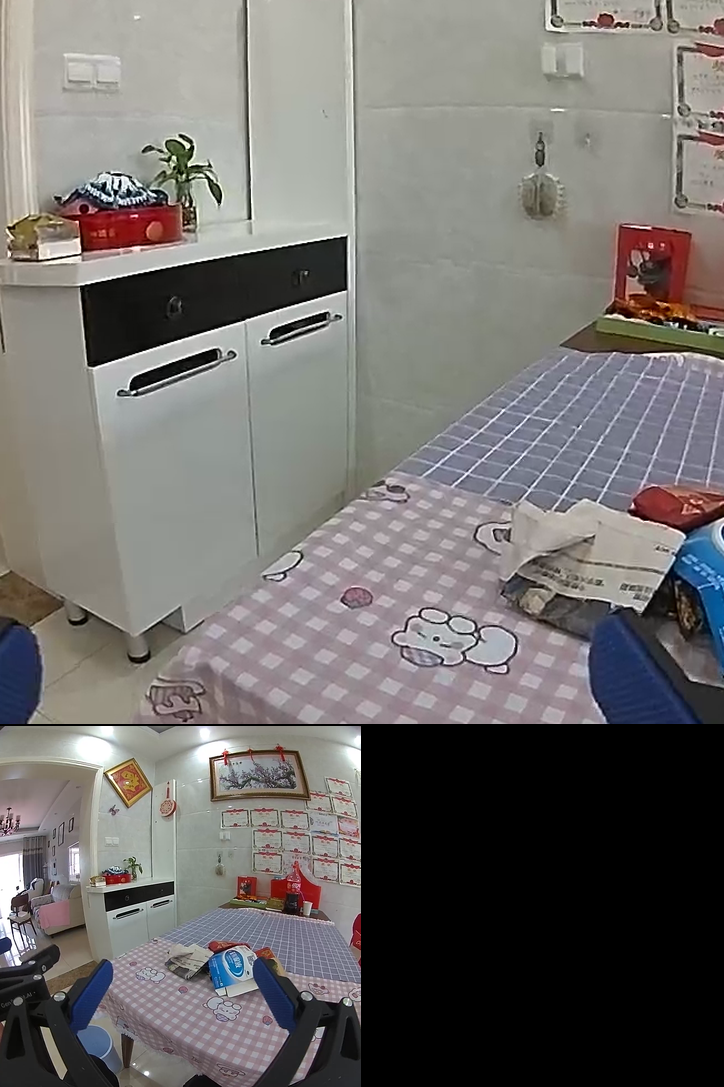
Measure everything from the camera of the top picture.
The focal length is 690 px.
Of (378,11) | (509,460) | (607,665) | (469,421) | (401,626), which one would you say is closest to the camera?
(607,665)

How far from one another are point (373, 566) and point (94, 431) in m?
0.844

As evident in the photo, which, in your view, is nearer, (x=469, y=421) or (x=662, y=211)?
(x=469, y=421)

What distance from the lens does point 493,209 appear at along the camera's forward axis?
5.393 feet

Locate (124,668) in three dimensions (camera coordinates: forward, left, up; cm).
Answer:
(132.0, 51.6, -66.1)

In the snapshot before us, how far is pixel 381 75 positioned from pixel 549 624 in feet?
5.185

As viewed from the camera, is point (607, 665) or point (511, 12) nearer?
point (607, 665)

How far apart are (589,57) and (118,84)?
1.108 metres

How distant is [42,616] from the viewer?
1.471 metres

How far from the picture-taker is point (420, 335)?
5.986 ft

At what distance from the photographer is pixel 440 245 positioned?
5.702 feet

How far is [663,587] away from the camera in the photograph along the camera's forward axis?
0.441 metres

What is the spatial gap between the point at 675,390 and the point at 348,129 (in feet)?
3.827

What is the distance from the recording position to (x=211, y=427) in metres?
1.444

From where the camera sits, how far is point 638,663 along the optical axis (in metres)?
0.093

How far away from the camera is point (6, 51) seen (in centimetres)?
119.1

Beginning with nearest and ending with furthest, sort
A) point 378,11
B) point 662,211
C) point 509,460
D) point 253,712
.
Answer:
1. point 253,712
2. point 509,460
3. point 662,211
4. point 378,11

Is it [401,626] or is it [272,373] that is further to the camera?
[272,373]

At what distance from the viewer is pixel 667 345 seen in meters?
1.216

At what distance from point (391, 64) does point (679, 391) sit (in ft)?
3.845

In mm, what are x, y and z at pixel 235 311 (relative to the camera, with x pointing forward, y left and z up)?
(1469, 274, 112)

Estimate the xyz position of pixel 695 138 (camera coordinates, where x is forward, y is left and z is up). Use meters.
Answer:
(1.357, -0.751, 0.514)

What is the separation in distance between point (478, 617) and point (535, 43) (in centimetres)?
144.8
